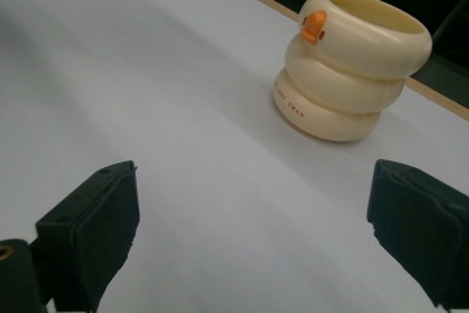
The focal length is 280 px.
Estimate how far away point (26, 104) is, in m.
0.207
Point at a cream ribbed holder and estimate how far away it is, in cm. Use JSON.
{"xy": [360, 47], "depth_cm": 19.1}
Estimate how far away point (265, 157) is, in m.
0.226
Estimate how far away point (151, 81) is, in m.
0.260
